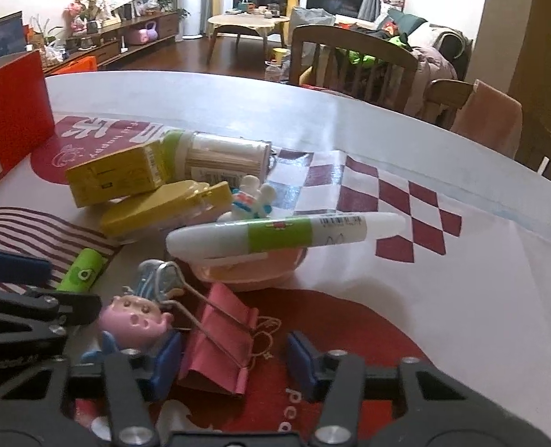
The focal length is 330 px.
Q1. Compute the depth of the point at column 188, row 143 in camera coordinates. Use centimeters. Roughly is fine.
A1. 23 cm

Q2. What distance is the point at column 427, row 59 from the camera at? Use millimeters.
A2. 1475 mm

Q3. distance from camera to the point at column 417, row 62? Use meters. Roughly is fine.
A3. 0.98 m

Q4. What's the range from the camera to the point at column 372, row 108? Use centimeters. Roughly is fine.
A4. 46 cm

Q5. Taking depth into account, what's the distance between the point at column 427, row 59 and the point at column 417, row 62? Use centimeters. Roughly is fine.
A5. 67 cm

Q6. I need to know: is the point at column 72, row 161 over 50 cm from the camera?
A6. no

